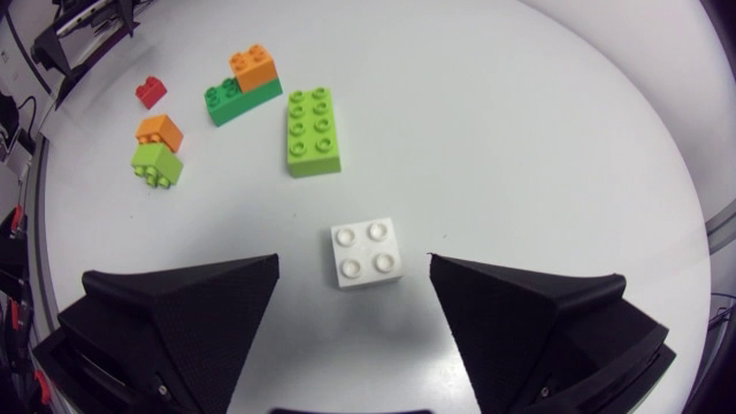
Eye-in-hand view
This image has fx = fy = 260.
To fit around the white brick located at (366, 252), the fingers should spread 3 cm.
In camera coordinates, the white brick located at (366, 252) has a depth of 13 cm.
